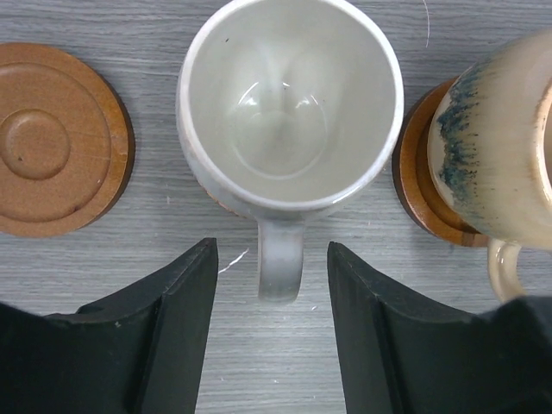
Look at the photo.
**Question:** Between point (x=416, y=312) and point (x=264, y=132), what's the distance (cm)? Round it.
**Answer:** Estimated: 15 cm.

**Question:** Between point (x=415, y=316) and point (x=41, y=133), what's the distance (cm)? Round it.
**Answer:** Estimated: 22 cm.

**Question:** Between point (x=147, y=210) and point (x=296, y=340), what's the distance (cm)? Round it.
**Answer:** Estimated: 13 cm.

**Question:** Tell me the distance between the camera and point (x=147, y=210). Give it in cm. Round it.
**Answer:** The camera is 21 cm from point (x=147, y=210).

**Question:** How much distance separates the camera from point (x=416, y=312) (cm)? Round it.
**Answer:** 7 cm.

